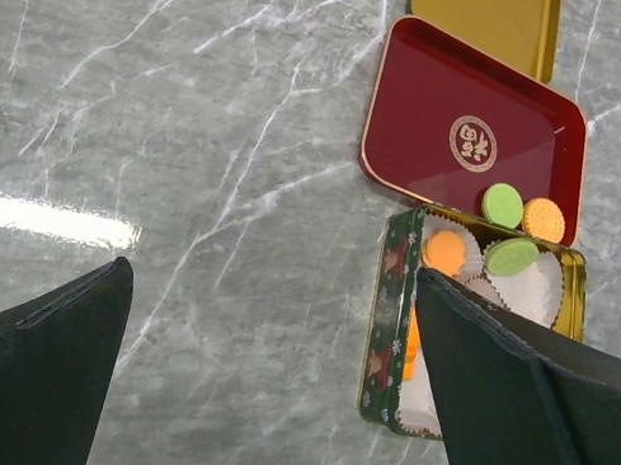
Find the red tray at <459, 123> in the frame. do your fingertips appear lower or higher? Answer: lower
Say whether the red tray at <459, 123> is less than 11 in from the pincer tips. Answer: no
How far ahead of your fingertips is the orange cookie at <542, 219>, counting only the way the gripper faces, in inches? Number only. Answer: 8.6
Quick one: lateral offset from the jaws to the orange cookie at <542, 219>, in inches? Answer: 9.5 to the right
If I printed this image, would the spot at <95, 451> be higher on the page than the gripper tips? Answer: no
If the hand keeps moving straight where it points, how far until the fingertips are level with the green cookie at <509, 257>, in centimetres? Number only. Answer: 16.5
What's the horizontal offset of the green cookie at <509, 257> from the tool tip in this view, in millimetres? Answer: 191 to the right
